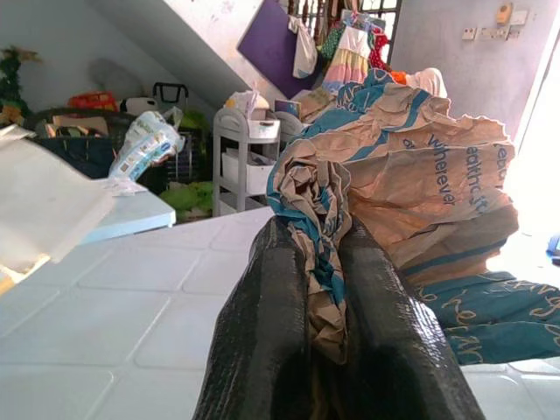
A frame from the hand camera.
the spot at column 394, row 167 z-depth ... 108 millimeters
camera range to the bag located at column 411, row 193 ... 109 millimeters
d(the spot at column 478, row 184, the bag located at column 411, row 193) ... 20 millimeters
